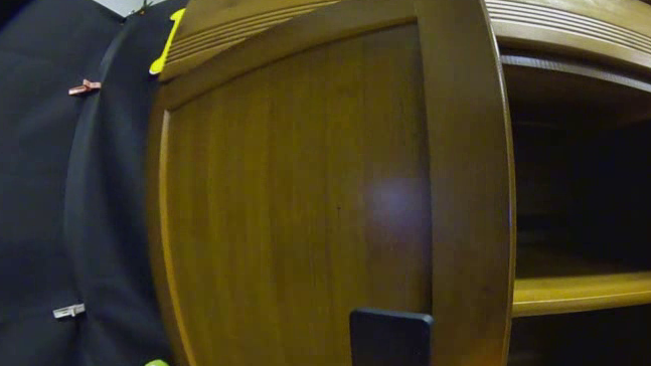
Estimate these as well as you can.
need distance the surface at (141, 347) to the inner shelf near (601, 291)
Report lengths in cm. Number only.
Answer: 102.7
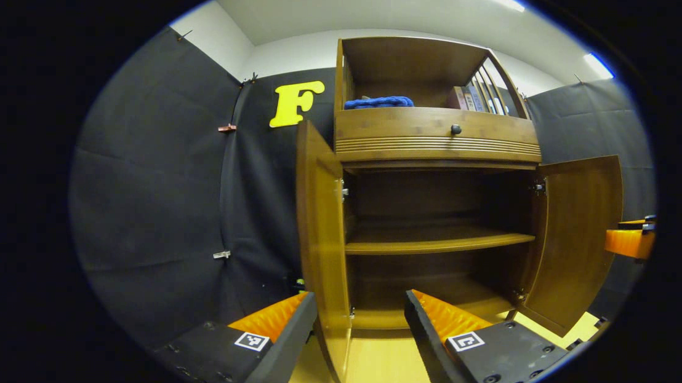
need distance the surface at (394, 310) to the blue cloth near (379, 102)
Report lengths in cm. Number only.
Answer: 75.0
